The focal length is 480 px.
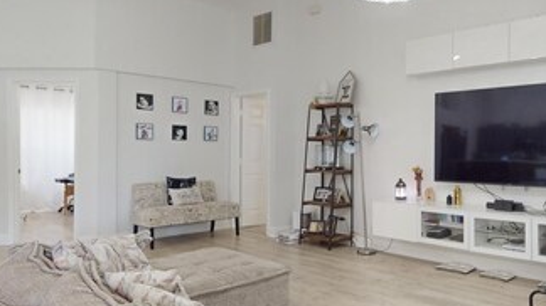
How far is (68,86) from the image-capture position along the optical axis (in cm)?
655

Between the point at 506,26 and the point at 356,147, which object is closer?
the point at 506,26

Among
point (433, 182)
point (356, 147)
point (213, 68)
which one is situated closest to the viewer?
point (433, 182)

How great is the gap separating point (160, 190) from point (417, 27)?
3.91m

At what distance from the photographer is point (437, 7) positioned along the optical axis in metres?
4.88

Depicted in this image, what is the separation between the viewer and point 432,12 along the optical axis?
4.93 metres

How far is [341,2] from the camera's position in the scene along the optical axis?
6.03 metres

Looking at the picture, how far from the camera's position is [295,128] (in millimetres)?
6708

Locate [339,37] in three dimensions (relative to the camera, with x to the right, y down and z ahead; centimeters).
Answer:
(87, -147, 606)

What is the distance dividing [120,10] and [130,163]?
1.92 metres

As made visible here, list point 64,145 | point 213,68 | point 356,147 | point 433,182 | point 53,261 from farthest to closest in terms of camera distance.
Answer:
point 64,145 → point 213,68 → point 356,147 → point 433,182 → point 53,261

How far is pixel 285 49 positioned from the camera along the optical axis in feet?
21.7

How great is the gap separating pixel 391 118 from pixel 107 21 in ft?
12.0

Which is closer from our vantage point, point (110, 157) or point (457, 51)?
point (457, 51)

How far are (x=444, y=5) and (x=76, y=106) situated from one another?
4.52 metres

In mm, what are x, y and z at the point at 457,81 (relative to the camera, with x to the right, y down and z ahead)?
(1899, -740, 4694)

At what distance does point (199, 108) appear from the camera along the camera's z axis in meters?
7.26

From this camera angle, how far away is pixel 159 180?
22.7ft

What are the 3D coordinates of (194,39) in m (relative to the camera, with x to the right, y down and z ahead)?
(-1.03, -1.59, 7.08)

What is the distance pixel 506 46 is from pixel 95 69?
477cm

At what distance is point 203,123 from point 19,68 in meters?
2.25

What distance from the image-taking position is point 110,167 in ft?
21.2

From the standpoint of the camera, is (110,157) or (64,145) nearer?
(110,157)
